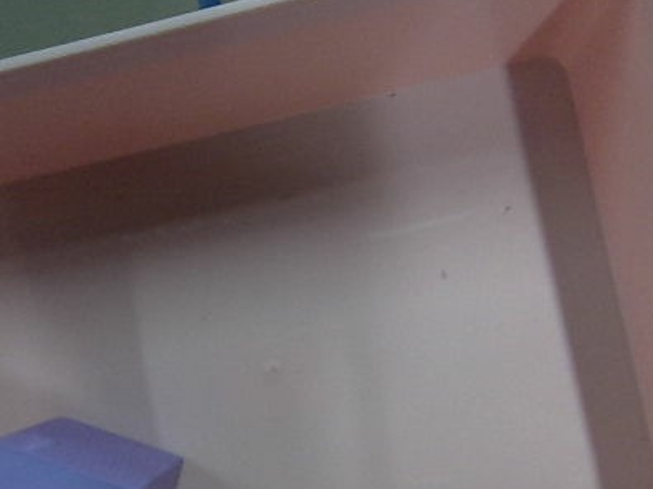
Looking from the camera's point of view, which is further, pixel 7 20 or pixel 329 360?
pixel 7 20

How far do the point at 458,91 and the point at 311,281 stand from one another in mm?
107

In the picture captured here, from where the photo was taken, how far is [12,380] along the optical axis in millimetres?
353

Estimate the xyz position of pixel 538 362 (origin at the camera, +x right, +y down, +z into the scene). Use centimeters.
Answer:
(9.1, 5.1, 32.9)

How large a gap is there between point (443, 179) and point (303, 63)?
0.085 m

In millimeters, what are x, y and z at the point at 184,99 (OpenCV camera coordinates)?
(-57, -58, 312)

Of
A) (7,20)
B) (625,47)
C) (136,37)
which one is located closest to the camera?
(136,37)

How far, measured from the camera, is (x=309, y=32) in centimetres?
27.5

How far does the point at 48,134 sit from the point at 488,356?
0.208 meters

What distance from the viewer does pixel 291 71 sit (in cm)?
30.6

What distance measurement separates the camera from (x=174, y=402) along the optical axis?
34.4 cm

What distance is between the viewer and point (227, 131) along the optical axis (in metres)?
0.354

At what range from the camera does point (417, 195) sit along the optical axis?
0.342 meters

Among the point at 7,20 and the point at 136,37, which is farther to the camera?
the point at 7,20

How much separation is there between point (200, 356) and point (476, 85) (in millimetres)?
173

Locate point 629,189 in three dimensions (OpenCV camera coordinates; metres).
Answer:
(0.117, -0.021, 0.299)

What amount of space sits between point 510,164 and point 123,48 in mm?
171

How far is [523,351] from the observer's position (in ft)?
1.083

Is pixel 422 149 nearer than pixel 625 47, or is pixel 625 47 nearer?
pixel 625 47

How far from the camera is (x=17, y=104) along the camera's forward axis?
0.285 metres

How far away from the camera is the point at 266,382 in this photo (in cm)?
34.0

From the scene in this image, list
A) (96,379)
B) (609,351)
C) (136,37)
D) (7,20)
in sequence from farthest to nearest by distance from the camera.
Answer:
(7,20) > (96,379) > (609,351) > (136,37)

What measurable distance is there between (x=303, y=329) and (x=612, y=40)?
0.171 meters
